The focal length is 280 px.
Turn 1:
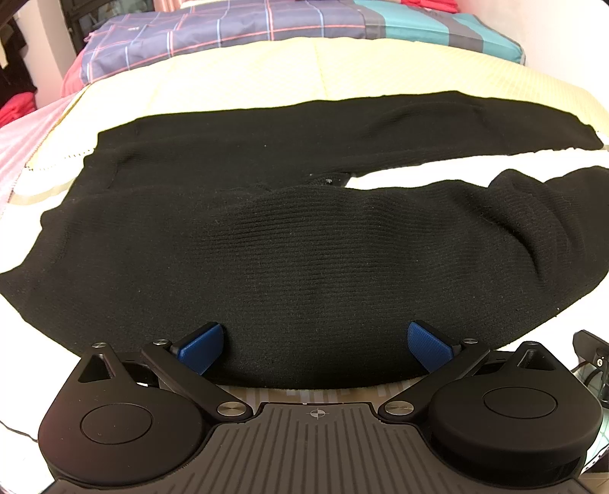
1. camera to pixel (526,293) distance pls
14.2 cm
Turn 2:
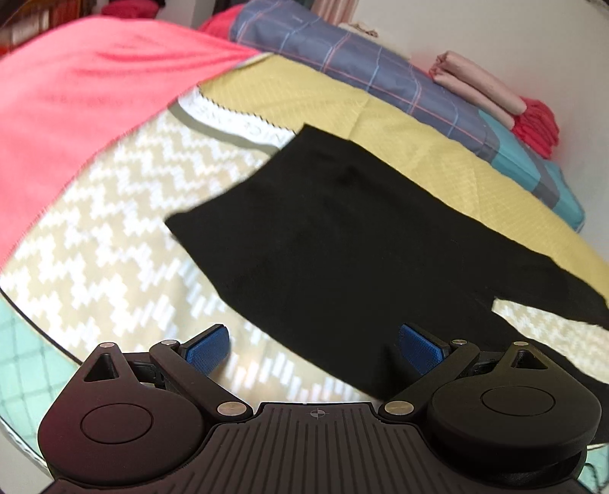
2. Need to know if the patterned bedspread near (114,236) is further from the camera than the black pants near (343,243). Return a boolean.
false
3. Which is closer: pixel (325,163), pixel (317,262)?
pixel (317,262)
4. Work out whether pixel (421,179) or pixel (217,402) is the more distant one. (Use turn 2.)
pixel (421,179)
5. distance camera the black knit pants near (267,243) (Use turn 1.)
14.8 cm
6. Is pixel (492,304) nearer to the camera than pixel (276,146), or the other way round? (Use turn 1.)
pixel (492,304)
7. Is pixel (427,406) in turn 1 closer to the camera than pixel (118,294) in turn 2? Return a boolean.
true
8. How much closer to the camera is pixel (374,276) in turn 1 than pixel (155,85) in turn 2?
15.9 cm
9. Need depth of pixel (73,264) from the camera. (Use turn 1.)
17.1 cm
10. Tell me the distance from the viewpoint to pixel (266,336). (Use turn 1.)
13.6 cm
